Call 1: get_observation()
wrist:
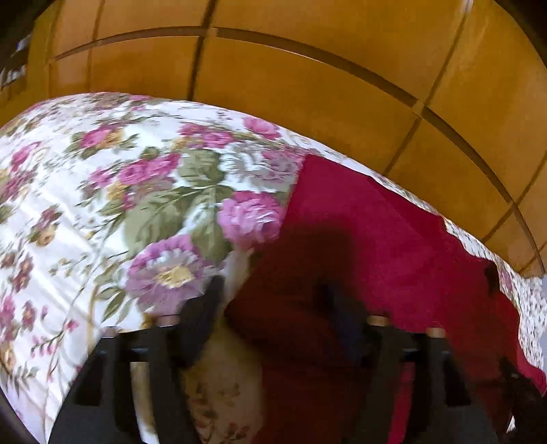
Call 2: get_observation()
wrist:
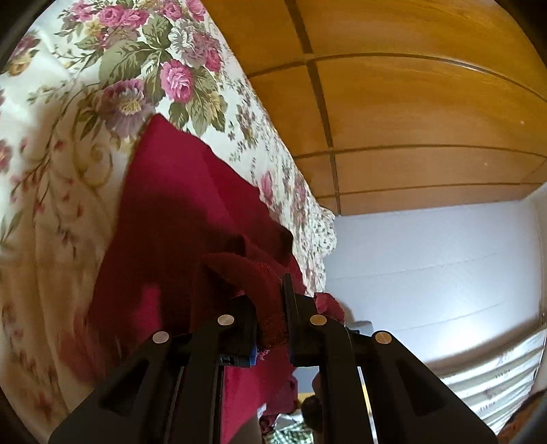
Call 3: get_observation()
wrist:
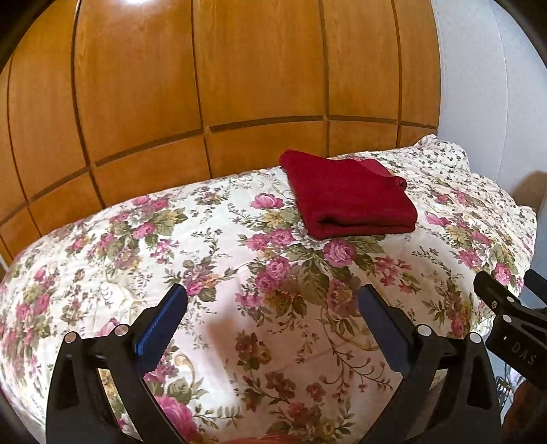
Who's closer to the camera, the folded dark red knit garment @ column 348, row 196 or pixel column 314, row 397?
Pixel column 314, row 397
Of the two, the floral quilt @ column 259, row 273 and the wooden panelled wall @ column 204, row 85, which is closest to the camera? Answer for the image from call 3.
The floral quilt
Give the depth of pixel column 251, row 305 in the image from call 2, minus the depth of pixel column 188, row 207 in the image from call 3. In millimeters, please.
-331 mm
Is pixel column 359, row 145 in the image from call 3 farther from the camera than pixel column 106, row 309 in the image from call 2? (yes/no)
Yes
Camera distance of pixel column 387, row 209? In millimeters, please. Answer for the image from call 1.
Approx. 163 mm
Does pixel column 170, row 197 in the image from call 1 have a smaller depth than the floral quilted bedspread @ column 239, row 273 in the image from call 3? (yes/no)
Yes
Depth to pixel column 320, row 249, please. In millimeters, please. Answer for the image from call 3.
Approx. 300 mm
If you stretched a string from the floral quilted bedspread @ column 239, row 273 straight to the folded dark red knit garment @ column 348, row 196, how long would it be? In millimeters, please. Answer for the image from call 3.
Approx. 208 mm
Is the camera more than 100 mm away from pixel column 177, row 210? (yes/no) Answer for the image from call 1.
Yes
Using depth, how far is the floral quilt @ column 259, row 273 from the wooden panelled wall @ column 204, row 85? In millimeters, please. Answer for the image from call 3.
Approx. 515 mm
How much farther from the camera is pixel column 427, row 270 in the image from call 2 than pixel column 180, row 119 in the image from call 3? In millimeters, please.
621 mm
